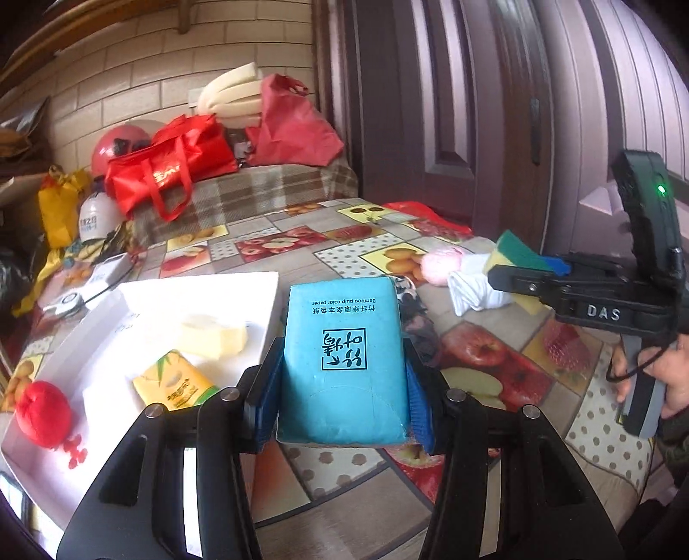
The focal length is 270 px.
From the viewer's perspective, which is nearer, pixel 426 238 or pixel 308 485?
pixel 308 485

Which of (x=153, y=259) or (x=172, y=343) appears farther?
(x=153, y=259)

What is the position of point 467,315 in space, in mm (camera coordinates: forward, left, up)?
(264, -138, -36)

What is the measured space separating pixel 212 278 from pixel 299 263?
148 millimetres

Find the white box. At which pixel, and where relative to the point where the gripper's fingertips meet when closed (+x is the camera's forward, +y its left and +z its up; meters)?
(193, 297), offset (0.158, 0.179, 0.017)

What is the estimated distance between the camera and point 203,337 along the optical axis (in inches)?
7.51

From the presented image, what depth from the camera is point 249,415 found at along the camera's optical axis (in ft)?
0.226

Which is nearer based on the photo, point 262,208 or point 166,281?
point 166,281

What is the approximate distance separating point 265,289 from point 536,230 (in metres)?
0.530

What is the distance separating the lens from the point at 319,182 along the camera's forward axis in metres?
0.778

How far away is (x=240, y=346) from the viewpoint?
0.696ft

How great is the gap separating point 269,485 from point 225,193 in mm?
747

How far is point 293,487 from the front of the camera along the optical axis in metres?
0.123

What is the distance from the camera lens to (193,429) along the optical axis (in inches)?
2.52

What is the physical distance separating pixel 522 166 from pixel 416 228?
278 millimetres

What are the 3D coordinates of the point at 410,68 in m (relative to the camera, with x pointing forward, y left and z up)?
(0.691, -0.249, 0.760)

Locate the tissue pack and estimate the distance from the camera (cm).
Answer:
(344,362), 9.7 cm

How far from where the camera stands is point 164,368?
0.543ft

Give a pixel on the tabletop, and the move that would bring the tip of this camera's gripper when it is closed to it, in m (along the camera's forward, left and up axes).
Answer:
(495, 387), offset (0.045, -0.125, -0.051)

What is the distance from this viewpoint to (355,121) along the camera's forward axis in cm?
80.4
